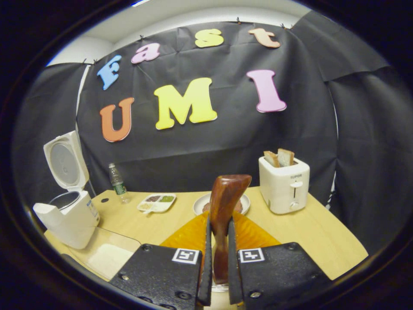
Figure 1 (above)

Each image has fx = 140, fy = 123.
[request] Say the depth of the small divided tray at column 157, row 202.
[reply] 0.551 m
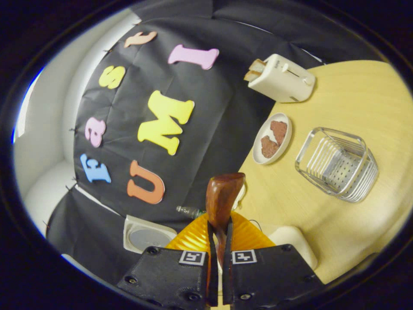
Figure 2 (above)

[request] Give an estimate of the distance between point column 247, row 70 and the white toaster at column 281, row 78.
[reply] 0.415 m
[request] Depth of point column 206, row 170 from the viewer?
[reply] 0.815 m
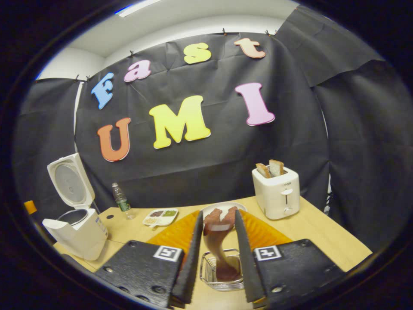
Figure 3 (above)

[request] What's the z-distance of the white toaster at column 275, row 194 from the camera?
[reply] 0.365 m
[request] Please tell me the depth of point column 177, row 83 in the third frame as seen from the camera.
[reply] 0.776 m
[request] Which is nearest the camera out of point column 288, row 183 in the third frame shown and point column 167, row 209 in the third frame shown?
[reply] point column 288, row 183 in the third frame shown
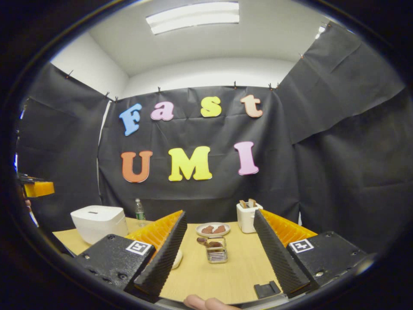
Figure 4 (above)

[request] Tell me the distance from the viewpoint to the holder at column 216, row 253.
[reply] 0.379 m
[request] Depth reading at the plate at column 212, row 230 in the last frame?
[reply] 0.719 m
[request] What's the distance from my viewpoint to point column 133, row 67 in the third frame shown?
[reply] 0.764 m
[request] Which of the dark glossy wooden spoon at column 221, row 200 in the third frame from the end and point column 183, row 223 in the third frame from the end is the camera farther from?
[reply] point column 183, row 223 in the third frame from the end
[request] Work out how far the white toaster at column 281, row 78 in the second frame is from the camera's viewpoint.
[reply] 0.286 m
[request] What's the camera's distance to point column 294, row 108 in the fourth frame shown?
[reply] 0.970 m
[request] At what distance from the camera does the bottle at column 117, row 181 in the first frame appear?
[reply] 0.550 m
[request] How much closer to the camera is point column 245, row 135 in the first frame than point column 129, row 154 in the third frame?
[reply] 0.118 m
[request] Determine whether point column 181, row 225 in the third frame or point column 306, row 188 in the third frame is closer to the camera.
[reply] point column 181, row 225 in the third frame
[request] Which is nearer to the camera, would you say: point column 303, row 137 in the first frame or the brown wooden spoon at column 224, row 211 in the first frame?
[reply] the brown wooden spoon at column 224, row 211 in the first frame
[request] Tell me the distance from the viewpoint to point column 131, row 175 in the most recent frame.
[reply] 1.064 m
